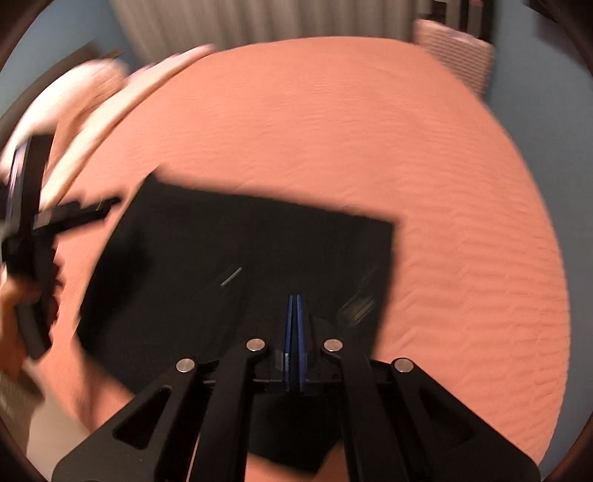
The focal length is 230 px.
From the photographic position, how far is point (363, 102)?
1.061 ft

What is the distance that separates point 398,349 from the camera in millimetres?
151

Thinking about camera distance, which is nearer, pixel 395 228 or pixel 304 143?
pixel 395 228

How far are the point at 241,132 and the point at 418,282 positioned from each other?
30.6 cm

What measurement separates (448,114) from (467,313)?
354 millimetres

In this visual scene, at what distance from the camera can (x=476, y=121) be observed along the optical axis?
0.950 ft

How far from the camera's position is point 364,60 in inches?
17.87

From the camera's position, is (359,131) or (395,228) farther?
(359,131)

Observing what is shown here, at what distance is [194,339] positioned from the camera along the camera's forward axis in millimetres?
171

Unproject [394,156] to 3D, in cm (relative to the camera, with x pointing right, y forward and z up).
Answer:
(12.1, 25.0, 10.5)

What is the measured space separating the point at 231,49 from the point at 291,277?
43.74 inches

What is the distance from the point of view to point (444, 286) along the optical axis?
16.9 centimetres

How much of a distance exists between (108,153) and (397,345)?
666 mm

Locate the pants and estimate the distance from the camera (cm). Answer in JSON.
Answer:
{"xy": [222, 267], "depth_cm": 20.1}

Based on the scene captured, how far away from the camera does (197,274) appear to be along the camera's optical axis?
0.658ft

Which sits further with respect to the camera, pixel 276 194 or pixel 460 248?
pixel 276 194

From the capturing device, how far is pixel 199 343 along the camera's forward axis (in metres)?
0.169

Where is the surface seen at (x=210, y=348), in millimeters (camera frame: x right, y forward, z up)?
(-71, 166, -87)
